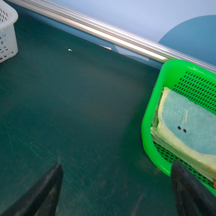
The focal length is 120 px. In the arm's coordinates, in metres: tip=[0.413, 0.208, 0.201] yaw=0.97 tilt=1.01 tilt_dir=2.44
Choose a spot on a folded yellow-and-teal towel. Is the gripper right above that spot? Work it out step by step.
Folded yellow-and-teal towel: at (209, 134)
Where the gripper would land: (96, 174)
Gap right in the image ≈ 0.267 m
Gap up in the image ≈ 0.076 m
Image right, in the arm's axes = (cos(yaw), sin(yaw)) = (cos(0.97), sin(0.97)) = (0.565, 0.825)
Image up, in the arm's axes = (-sin(yaw), cos(yaw)) = (-0.825, 0.565)
Move = gap right * image right + gap up * image up = 0.267 * (0.565, 0.825) + 0.076 * (-0.825, 0.565) = (0.088, 0.263) m
Goal = tip + move = (0.413, 0.208) + (0.088, 0.263) = (0.501, 0.471) m
Distance to move = sqrt(0.088^2 + 0.263^2) = 0.277 m
Lined up (within 0.02 m)? 0.277 >= 0.02, so no
